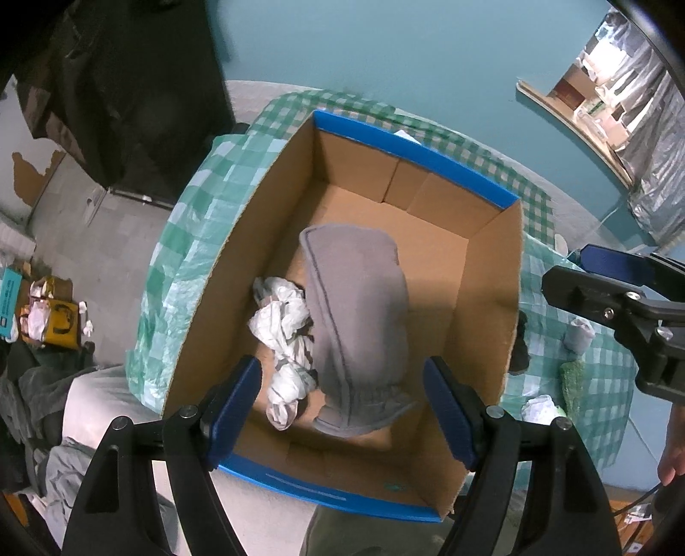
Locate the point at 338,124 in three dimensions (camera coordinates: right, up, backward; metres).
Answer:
(-0.002, 0.156, -0.215)

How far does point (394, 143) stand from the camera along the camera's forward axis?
215 mm

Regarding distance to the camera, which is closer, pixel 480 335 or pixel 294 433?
pixel 480 335

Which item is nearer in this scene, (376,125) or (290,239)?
(290,239)

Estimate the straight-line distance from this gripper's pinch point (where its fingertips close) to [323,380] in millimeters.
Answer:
93

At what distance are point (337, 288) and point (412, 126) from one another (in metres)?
0.80

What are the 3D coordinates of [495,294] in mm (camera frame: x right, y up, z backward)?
(142, -5, -212)

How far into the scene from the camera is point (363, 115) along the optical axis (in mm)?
765

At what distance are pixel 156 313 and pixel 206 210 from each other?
13.8 cm

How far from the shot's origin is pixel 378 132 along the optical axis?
21.0 centimetres

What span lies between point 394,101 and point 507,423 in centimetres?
95.2

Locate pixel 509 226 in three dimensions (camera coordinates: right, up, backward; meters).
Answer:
(0.165, 0.061, -0.214)

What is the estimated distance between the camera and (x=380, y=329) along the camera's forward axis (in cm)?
21.8

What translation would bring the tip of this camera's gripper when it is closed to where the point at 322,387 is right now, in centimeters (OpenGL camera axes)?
(-1.6, -5.1, -8.5)

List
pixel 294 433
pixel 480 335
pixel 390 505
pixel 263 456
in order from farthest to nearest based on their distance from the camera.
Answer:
pixel 294 433 > pixel 480 335 > pixel 263 456 > pixel 390 505

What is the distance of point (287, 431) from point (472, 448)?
22.2 centimetres

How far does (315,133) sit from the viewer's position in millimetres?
235

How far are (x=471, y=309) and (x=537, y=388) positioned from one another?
189 millimetres

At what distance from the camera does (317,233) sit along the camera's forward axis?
0.27 metres

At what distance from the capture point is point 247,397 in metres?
0.09

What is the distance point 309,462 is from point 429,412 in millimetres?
133

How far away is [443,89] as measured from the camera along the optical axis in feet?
1.97

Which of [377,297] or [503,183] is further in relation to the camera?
[503,183]

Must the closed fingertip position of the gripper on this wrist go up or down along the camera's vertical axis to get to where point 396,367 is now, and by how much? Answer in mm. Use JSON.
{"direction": "down", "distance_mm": 31}

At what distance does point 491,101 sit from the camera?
564mm

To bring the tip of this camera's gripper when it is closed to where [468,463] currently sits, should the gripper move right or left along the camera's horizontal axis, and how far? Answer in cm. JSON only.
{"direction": "right", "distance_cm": 3.9}

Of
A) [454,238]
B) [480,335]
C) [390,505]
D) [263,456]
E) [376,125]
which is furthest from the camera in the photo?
[376,125]
